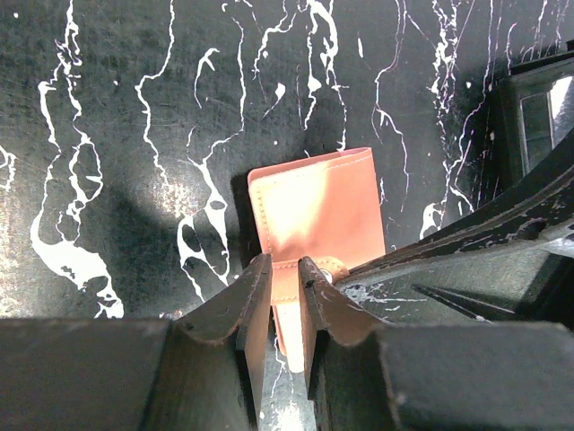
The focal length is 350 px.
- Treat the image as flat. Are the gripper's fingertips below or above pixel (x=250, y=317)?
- above
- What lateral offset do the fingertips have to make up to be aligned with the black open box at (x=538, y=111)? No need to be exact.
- right 16 cm
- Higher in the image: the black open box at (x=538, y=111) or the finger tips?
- the black open box at (x=538, y=111)
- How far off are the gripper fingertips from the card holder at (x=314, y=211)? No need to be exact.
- roughly 4 cm
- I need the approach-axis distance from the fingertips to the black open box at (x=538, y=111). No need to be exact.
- roughly 12 cm
